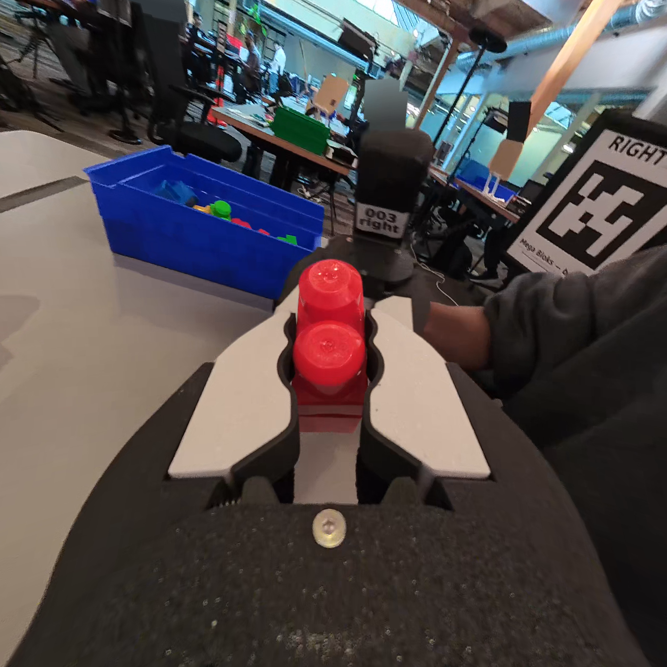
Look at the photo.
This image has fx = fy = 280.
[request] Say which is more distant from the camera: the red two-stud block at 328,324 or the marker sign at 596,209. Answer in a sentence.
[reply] Measured from the camera, the farther of the red two-stud block at 328,324 and the marker sign at 596,209 is the marker sign.
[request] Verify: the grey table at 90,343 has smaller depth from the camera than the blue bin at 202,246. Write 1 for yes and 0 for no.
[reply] 1
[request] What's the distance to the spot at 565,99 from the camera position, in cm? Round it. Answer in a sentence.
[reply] The spot at 565,99 appears at a camera distance of 425 centimeters.
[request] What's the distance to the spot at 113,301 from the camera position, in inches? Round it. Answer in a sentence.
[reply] The estimated depth of the spot at 113,301 from the camera is 13 inches.
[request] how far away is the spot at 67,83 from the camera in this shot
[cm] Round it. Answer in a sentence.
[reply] The spot at 67,83 lies at roughly 310 centimeters from the camera.
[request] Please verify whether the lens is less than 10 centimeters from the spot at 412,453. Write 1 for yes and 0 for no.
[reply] 1
